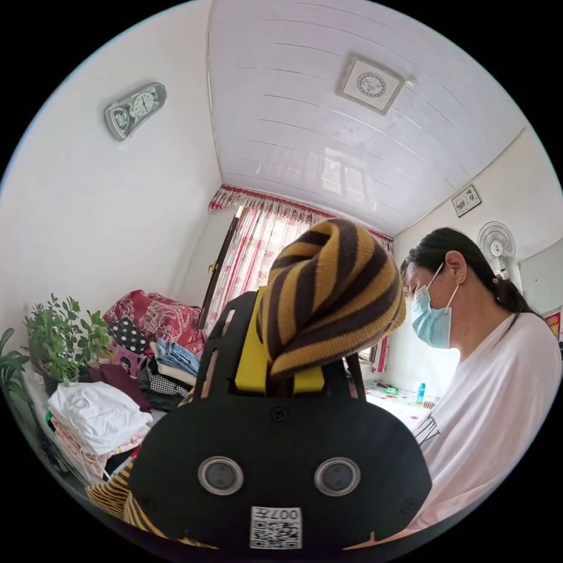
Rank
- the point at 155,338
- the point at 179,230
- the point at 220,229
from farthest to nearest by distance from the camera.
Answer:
1. the point at 220,229
2. the point at 179,230
3. the point at 155,338

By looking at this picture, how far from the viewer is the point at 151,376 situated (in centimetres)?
88.8

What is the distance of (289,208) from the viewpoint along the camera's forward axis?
325.3 cm

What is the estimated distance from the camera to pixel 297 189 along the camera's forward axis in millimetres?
2988

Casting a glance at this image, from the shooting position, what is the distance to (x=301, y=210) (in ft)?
10.84

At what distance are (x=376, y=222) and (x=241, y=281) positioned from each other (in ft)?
10.50

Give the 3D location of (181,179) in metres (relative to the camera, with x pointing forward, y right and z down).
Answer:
(1.783, -1.461, -1.507)

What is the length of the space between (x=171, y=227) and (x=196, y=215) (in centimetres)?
67.7

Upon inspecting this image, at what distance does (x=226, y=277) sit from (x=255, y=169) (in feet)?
6.94

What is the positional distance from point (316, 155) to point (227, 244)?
2083 millimetres

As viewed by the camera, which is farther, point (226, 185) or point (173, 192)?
point (226, 185)

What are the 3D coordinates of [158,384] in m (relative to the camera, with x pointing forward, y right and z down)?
(0.864, -0.925, 0.719)

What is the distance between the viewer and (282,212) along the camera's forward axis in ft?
10.51

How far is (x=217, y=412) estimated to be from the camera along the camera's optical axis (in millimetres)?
45

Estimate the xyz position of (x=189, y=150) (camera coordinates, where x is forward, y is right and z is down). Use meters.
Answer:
(1.623, -1.349, -1.917)

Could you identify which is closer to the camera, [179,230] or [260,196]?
[179,230]

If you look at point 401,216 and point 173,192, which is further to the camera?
point 401,216

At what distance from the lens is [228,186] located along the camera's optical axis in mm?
3069

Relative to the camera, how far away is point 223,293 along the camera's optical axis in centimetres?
259.2

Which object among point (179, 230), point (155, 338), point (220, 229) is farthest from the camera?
point (220, 229)

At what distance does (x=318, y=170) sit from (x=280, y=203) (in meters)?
1.06

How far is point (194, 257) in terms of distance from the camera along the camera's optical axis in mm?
2671

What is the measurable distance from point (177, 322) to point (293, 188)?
306.6cm
